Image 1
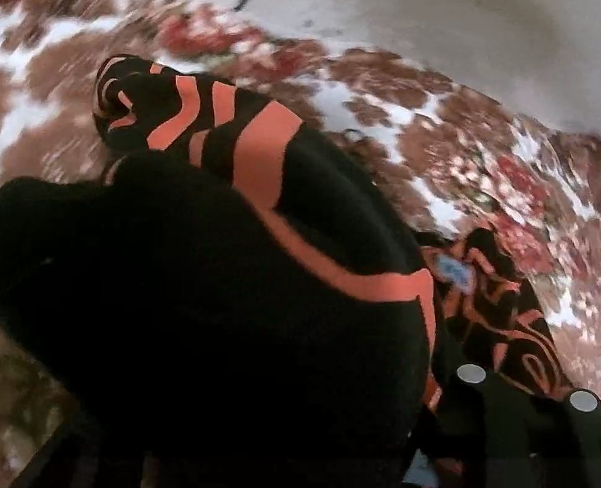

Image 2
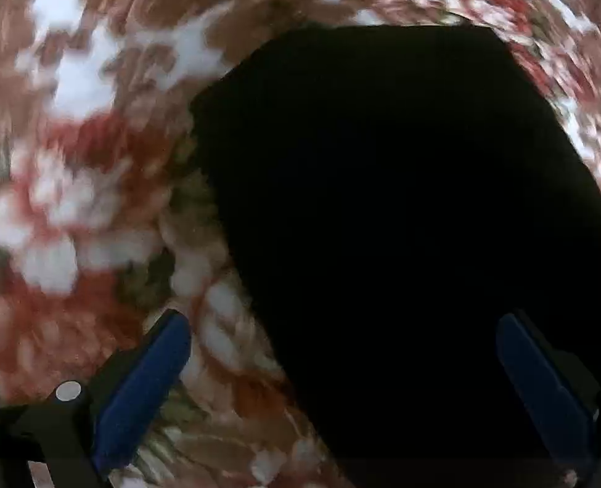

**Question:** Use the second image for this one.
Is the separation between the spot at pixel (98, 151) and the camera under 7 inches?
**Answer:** No

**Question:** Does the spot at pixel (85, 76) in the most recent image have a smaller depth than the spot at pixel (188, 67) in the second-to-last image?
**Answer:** Yes

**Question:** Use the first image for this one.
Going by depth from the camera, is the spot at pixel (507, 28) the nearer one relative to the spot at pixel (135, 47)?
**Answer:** No

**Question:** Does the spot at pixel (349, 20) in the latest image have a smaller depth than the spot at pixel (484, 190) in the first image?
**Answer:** Yes

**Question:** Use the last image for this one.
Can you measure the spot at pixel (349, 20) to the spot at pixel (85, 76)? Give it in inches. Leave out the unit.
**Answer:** 12.6

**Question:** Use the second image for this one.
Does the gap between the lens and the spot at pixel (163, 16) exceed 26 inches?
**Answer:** No

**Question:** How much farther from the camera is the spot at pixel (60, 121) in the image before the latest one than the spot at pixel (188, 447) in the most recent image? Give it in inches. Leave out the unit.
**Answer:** 6.9

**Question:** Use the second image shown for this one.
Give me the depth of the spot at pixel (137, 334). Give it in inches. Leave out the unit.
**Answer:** 8.8

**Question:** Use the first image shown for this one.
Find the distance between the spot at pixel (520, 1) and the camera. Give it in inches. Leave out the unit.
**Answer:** 22.5

